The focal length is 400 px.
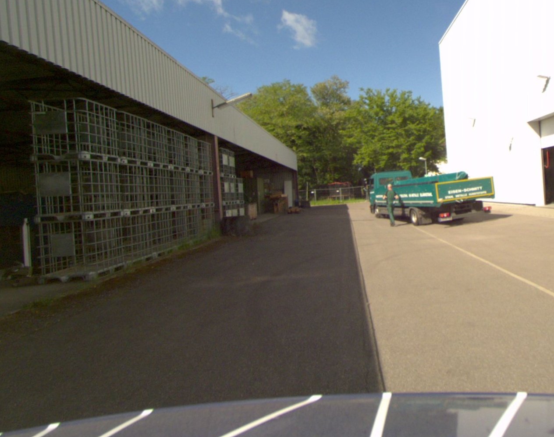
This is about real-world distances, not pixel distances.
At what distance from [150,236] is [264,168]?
31.3 metres

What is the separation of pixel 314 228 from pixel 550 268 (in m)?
12.5

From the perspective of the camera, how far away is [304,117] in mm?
52599

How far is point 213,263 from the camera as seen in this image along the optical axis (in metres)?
11.0

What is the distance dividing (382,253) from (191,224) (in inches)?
273

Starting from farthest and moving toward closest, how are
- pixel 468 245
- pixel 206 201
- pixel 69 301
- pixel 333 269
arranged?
pixel 206 201 > pixel 468 245 > pixel 333 269 > pixel 69 301

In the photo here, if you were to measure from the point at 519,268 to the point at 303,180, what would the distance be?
46.1 m

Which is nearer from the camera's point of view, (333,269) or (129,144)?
(333,269)

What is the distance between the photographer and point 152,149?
39.4 ft

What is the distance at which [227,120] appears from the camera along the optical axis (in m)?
17.9

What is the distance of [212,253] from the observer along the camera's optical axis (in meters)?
12.8

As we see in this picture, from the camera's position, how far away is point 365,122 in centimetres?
5070

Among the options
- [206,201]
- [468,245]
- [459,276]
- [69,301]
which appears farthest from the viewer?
[206,201]

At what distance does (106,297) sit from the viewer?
26.7 ft

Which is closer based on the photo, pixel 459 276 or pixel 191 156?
pixel 459 276

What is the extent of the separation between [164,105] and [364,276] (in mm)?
7669

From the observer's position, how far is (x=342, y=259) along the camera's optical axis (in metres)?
9.77

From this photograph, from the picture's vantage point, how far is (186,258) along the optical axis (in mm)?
12149

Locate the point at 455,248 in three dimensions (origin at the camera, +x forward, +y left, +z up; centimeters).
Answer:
(1000, -481, -86)

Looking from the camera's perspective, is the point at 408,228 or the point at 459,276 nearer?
the point at 459,276

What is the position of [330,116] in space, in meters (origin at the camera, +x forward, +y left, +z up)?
(56.41, -7.90, 14.54)

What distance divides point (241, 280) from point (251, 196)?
20455mm

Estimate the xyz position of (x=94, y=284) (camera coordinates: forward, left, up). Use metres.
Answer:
(8.72, 3.15, -1.19)
